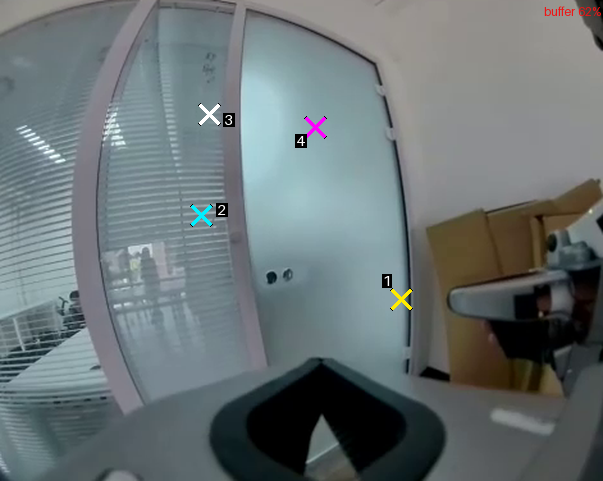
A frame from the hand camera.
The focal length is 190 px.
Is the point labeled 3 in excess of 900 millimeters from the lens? no
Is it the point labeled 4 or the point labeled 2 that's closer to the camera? the point labeled 2
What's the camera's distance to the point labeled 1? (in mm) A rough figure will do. about 923 millimeters
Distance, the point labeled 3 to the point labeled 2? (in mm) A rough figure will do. about 332 millimeters
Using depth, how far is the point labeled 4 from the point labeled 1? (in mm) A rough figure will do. about 932 millimeters
